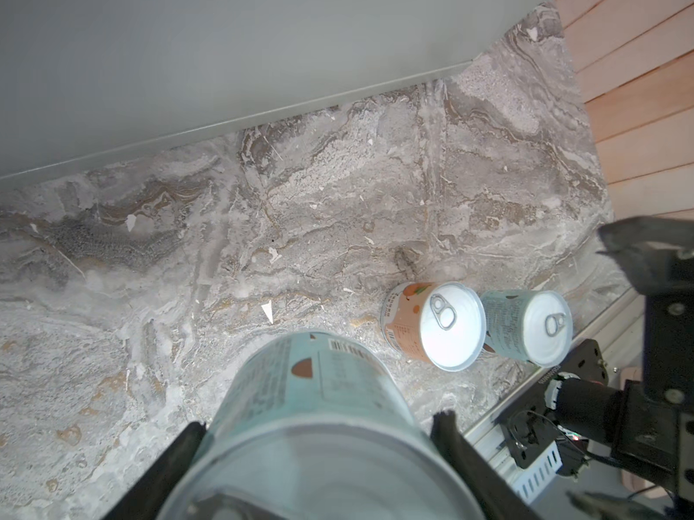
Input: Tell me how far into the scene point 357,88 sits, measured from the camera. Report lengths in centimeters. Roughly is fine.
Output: 29cm
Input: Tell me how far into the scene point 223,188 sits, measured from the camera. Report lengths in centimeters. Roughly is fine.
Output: 25cm
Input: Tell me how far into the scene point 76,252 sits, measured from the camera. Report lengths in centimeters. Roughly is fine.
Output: 20cm
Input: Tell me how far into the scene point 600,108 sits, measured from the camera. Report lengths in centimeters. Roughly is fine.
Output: 54cm
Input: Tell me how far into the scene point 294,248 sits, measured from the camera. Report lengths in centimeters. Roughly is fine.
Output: 28cm
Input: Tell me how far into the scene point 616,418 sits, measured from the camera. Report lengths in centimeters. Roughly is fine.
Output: 34cm
